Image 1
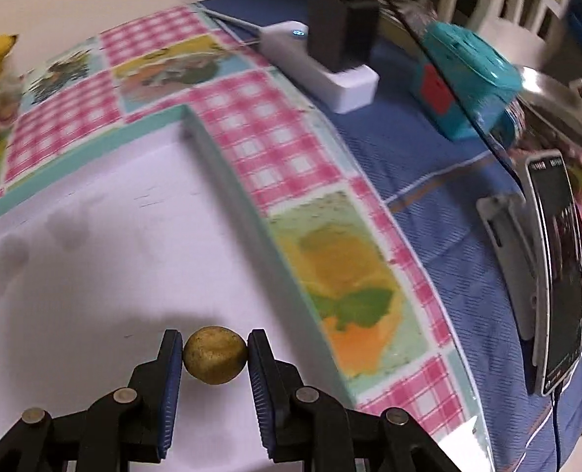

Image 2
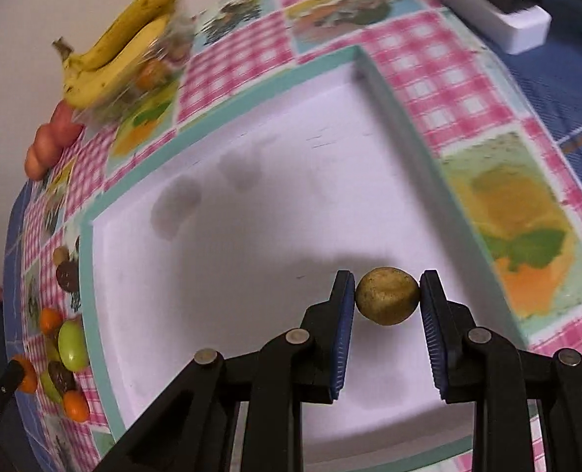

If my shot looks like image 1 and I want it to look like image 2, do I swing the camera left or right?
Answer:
left
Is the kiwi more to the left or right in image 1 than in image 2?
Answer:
left
